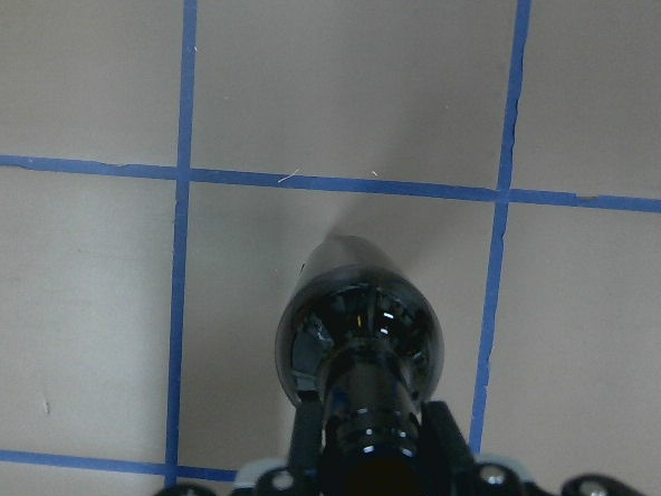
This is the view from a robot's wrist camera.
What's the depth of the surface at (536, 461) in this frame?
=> about 16.2 in
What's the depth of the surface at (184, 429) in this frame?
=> about 16.5 in
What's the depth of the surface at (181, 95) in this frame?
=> about 15.2 in
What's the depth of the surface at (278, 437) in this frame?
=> about 16.4 in
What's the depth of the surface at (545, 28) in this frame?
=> about 14.5 in
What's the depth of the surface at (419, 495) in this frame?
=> about 5.1 in
